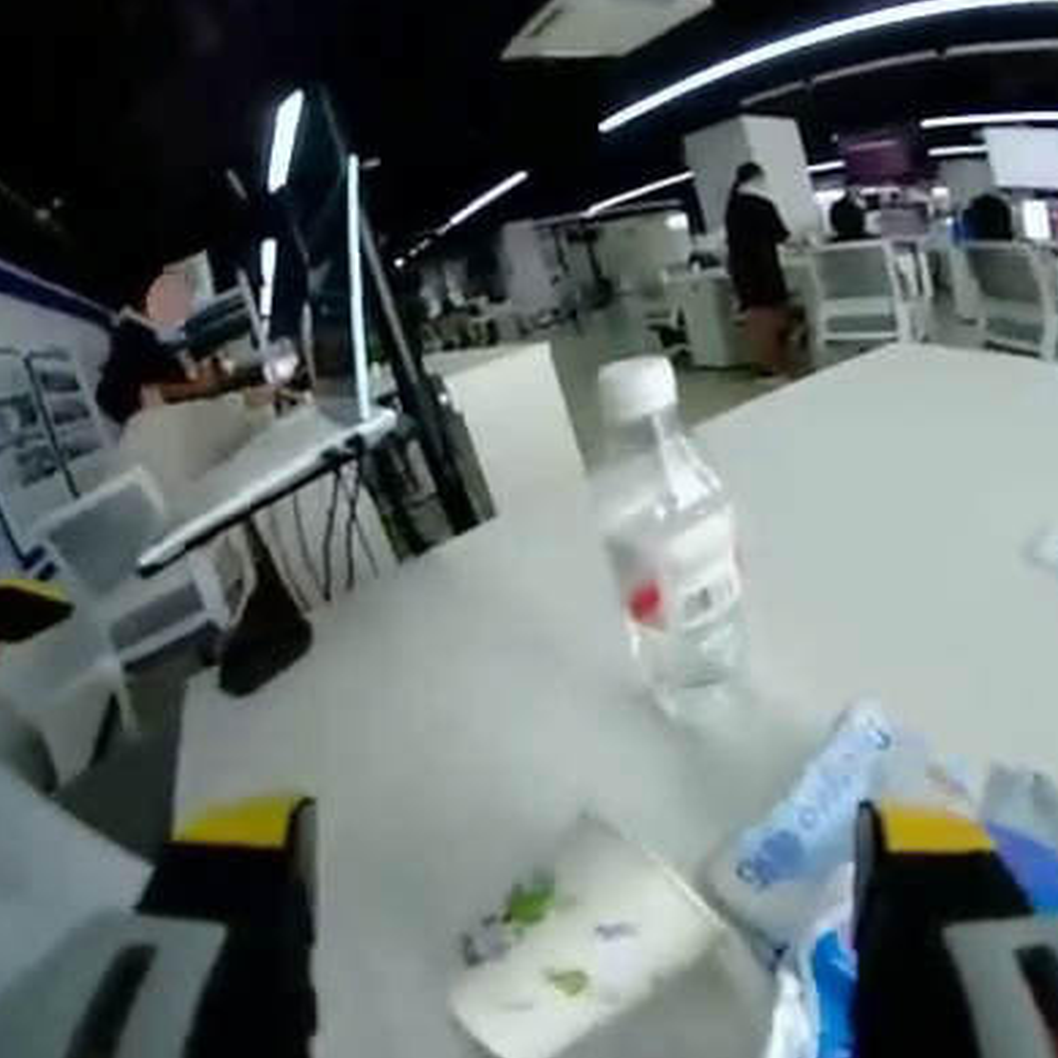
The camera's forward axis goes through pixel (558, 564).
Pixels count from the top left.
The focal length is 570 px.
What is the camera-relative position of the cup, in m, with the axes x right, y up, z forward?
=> (-0.001, -0.111, 0.139)
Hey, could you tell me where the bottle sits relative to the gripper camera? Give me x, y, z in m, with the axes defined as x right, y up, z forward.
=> (0.041, 0.000, 0.235)
